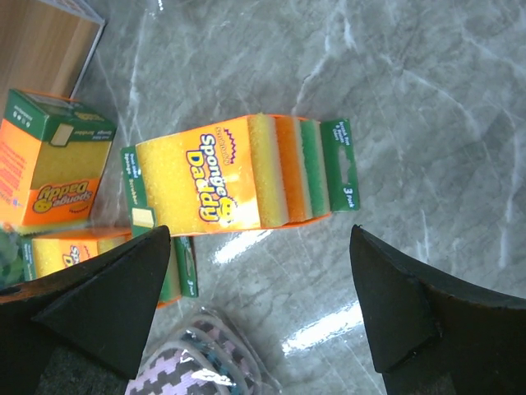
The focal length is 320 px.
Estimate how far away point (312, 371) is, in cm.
26.5
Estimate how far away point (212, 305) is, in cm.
30.4
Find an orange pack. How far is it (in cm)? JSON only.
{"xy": [55, 140], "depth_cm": 29.1}
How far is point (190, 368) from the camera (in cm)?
25.1
